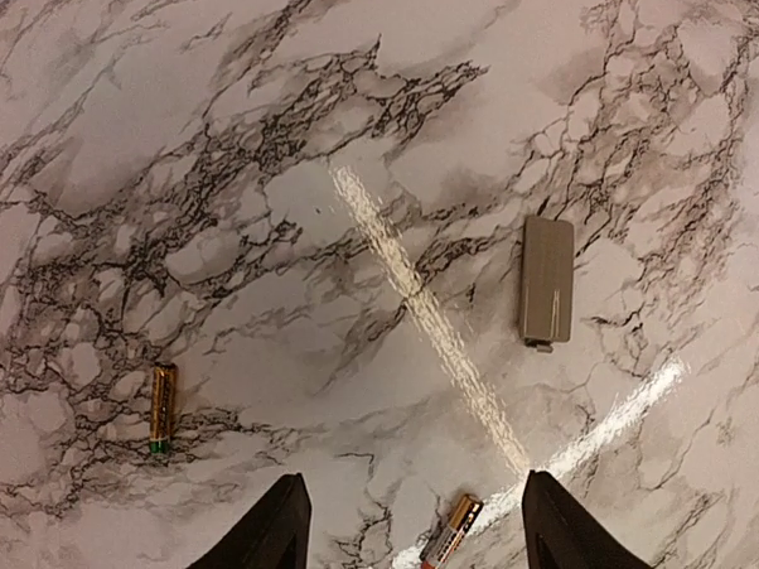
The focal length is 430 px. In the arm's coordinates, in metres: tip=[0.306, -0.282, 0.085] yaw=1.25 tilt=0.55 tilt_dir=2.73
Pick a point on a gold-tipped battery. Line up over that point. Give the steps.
Gold-tipped battery: pixel (164, 389)
Where the gripper would land: (405, 423)
Error right in the image ≈ -0.109 m
Error up in the image ≈ 0.012 m
Image right, in the arm's axes = (cos(yaw), sin(yaw)) = (cos(1.25), sin(1.25)) = (0.315, 0.949)
Image up, in the arm's axes = (-sin(yaw), cos(yaw)) = (-0.949, 0.315)
Move = error right × image right + error up × image up = -0.109 × (0.315, 0.949) + 0.012 × (-0.949, 0.315) = (-0.046, -0.100) m
Goal = tip + move = (0.306, -0.282) + (-0.046, -0.100) = (0.260, -0.382) m
Length of the move = √((-0.046)² + (-0.100)²) = 0.110 m
Lined up already (within 0.02 m)? 0.110 ≥ 0.02, so no
